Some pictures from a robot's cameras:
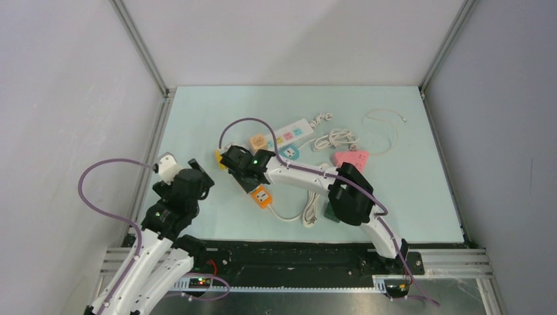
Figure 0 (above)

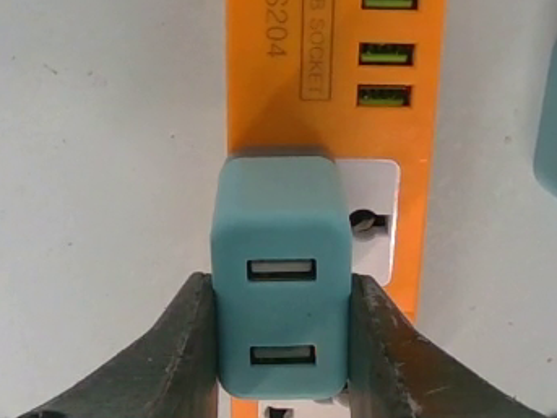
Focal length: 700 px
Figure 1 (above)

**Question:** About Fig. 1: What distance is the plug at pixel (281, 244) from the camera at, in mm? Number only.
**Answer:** 124

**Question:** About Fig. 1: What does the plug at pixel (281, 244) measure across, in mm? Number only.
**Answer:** 25

